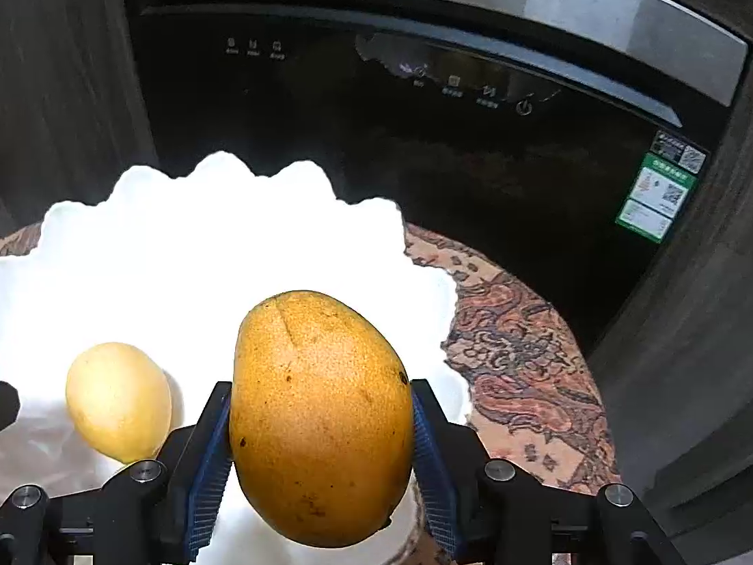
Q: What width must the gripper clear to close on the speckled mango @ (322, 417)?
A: 4.5 cm
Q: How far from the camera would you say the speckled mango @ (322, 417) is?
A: 8.9 cm
